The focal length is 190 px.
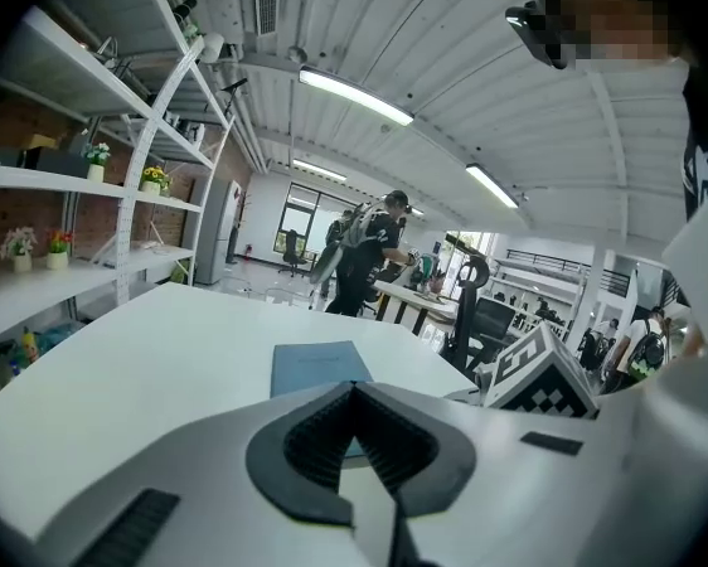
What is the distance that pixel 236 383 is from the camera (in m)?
0.216

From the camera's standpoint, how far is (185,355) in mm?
221

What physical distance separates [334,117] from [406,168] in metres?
1.603

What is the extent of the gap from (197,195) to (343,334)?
2.879 metres

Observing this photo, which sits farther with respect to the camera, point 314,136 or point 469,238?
point 469,238

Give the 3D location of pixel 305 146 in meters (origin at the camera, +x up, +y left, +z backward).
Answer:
(2.707, 0.940, -3.251)

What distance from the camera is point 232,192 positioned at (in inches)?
87.93

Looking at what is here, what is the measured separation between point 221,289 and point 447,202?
4786 millimetres

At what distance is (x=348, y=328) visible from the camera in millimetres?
543

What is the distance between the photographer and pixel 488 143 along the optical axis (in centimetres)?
181.4

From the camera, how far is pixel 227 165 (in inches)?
115.87

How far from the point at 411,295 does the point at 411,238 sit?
2970mm

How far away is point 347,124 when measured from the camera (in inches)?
95.98

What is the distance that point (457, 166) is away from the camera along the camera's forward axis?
2.598m

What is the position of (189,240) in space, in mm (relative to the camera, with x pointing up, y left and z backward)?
(609, 2212, -2063)

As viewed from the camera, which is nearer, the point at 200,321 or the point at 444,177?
the point at 200,321

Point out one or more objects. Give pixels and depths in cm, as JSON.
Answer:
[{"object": "notebook", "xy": [318, 364], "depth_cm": 29.4}]

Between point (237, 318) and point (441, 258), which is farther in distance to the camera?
point (441, 258)
